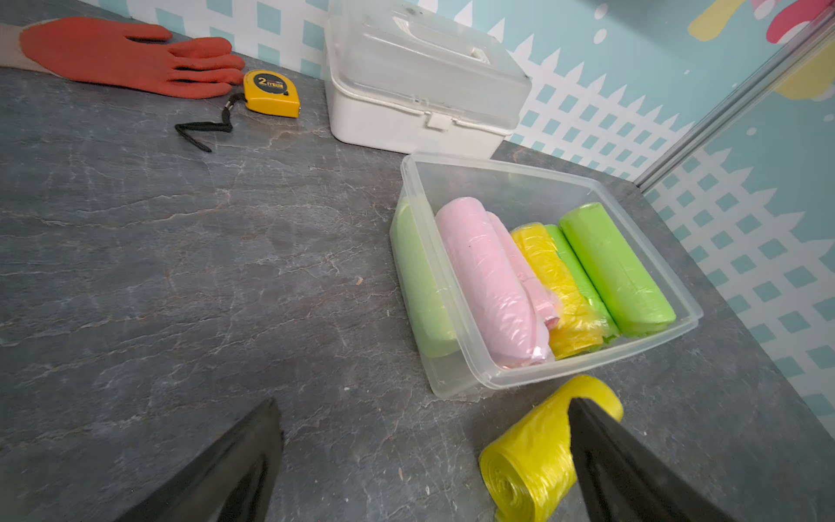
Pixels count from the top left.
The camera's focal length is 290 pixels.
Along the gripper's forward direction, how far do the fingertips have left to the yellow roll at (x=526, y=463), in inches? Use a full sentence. The approach depth from the fingertips to the yellow roll at (x=526, y=463) is about 2.0 in.
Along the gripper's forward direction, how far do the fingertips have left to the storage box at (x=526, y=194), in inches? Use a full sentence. The approach depth from the fingertips to the storage box at (x=526, y=194) is about 11.4 in.
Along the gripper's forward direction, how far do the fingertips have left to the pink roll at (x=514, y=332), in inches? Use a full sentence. The approach depth from the fingertips to the pink roll at (x=514, y=332) is about 3.6 in.
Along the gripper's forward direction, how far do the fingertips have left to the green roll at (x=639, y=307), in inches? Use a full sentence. The approach depth from the fingertips to the green roll at (x=639, y=307) is about 6.9 in.
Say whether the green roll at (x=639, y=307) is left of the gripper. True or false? False
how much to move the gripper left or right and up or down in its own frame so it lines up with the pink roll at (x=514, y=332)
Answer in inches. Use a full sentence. In the tool frame, pointing the fingers straight at the pink roll at (x=514, y=332) calls for a shift of 2.5 in to the right and 1.8 in down.
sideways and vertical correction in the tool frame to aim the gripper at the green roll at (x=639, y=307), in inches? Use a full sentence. The alignment correction needed for the green roll at (x=639, y=307) in the gripper frame is 8.6 in to the right and 3.5 in down.
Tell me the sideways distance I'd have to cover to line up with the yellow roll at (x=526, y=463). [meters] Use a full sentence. The left/right displacement of the yellow roll at (x=526, y=463) relative to the tool tip is 0.069 m to the right.
